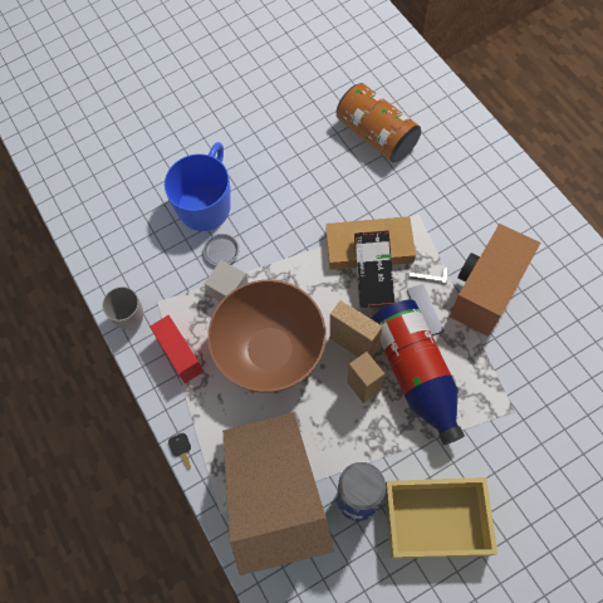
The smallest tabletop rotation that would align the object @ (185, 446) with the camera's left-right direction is 66°.
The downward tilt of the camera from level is 68°.
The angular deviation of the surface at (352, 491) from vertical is 89°.
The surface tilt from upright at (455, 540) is 90°.
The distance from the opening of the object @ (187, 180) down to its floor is 3 inches.
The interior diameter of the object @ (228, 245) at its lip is 2 inches.
